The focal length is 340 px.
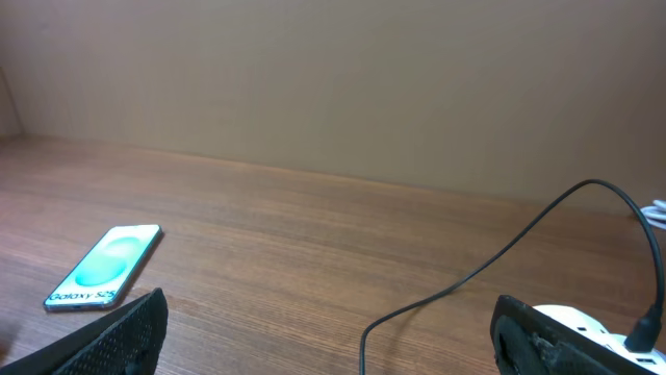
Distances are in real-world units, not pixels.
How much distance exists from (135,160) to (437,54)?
2.028ft

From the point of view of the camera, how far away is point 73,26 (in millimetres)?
692

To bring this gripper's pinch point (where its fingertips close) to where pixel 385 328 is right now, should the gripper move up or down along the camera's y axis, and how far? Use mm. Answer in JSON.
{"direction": "down", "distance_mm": 101}

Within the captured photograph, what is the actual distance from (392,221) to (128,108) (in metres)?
0.631

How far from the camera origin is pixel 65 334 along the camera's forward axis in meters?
0.304

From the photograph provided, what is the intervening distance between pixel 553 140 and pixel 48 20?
0.998 m

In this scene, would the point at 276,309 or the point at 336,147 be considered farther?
the point at 336,147

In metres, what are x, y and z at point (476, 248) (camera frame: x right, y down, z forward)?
(0.193, 0.082, 0.445)

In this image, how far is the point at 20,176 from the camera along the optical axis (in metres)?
0.616

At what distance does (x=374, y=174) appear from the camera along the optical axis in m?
0.639

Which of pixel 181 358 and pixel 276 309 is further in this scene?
pixel 276 309

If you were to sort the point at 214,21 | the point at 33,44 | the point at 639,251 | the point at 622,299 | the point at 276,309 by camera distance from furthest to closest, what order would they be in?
the point at 33,44
the point at 214,21
the point at 639,251
the point at 622,299
the point at 276,309

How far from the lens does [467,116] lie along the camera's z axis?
0.548 metres

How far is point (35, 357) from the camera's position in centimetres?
5.9

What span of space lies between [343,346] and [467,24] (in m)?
0.469

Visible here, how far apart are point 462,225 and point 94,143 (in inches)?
32.83

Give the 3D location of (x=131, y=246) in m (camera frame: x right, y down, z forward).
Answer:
(-0.246, 0.074, 0.417)

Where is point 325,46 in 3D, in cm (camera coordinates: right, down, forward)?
(-0.8, -23.5, 56.5)

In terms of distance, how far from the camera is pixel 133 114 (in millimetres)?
744

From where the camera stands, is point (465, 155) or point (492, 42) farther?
point (465, 155)

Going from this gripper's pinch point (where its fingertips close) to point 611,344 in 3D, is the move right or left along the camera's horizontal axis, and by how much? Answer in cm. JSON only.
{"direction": "right", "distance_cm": 23.5}

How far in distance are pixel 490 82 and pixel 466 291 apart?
32.7 centimetres

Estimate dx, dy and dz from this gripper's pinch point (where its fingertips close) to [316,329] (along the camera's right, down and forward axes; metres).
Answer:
(-0.012, 0.101, 0.224)

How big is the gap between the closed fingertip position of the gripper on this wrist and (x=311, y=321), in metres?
0.253

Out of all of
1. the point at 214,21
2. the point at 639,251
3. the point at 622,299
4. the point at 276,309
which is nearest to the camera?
the point at 276,309

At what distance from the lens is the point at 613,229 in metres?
0.494

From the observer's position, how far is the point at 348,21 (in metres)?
0.539
